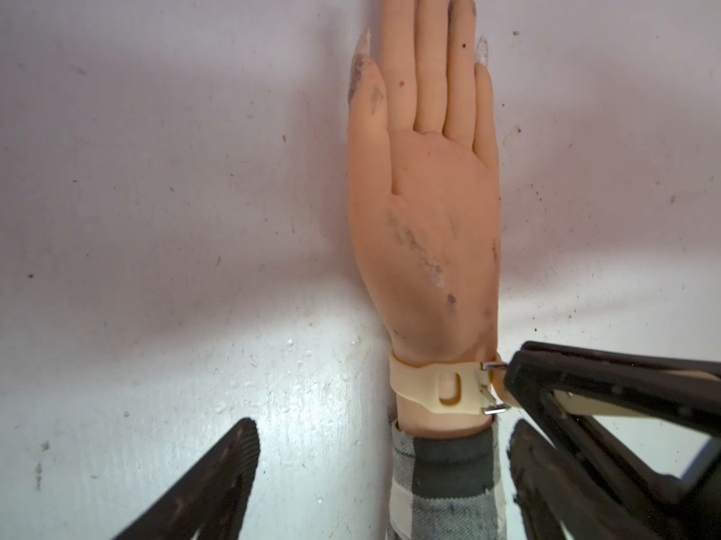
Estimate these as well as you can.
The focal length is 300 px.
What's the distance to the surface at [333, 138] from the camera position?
Approx. 141 millimetres.
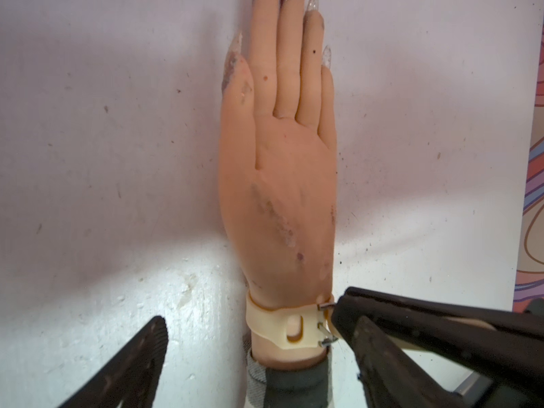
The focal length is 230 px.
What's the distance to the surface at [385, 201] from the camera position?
Approx. 225 millimetres.
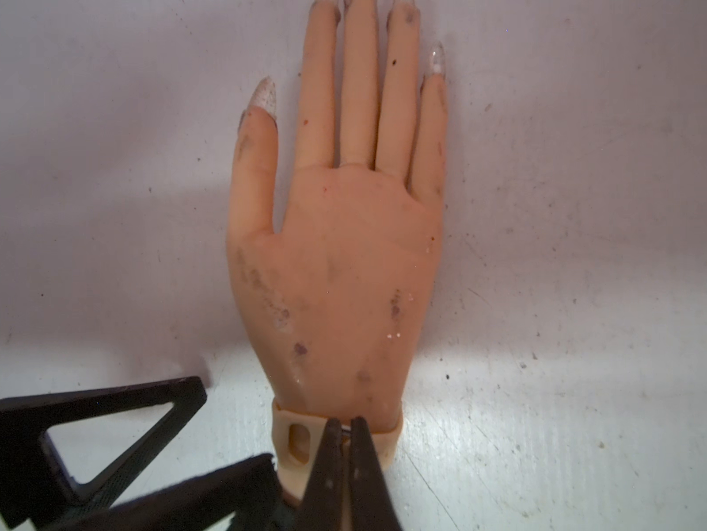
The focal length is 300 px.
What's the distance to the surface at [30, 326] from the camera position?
Approx. 194 millimetres.
